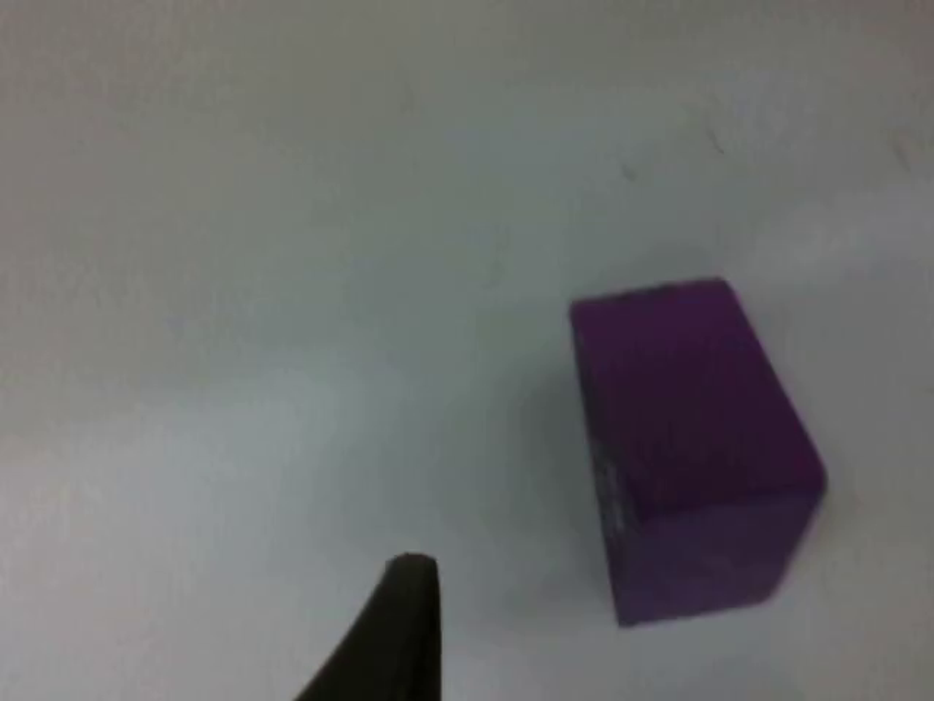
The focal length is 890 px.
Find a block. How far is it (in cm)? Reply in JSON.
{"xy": [686, 446], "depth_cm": 13.7}
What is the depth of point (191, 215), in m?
0.15
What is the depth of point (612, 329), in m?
0.15
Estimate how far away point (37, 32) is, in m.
0.14
